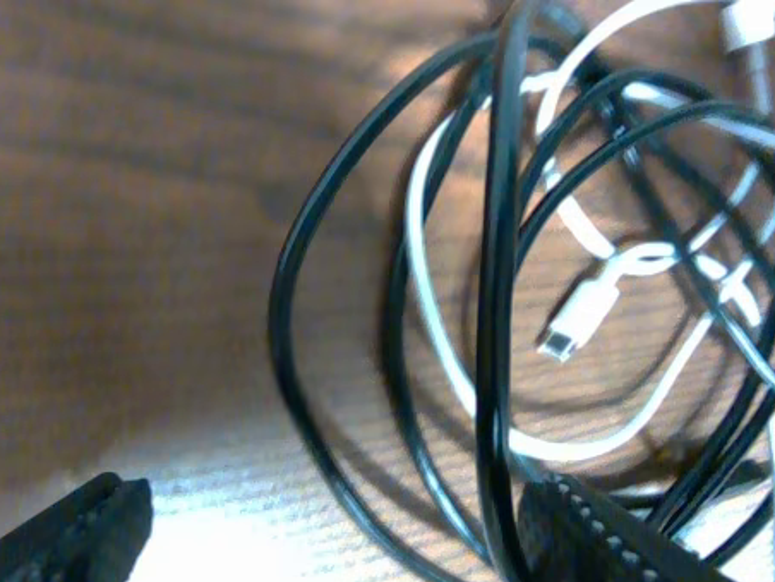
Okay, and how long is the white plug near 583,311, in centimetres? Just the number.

2.8

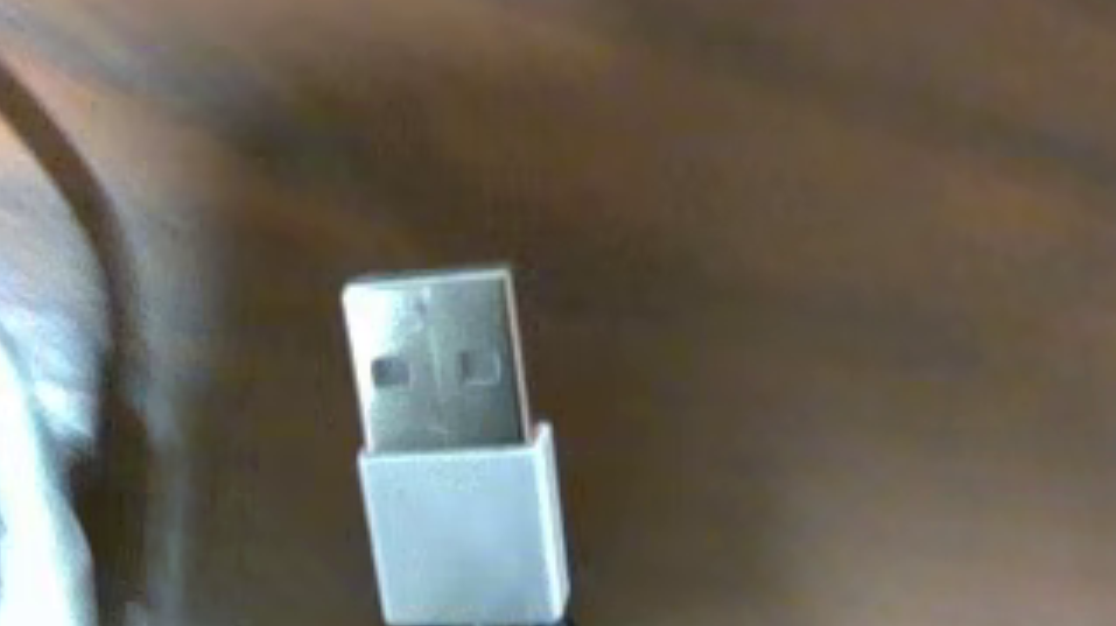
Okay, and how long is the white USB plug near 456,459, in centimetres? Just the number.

2.7

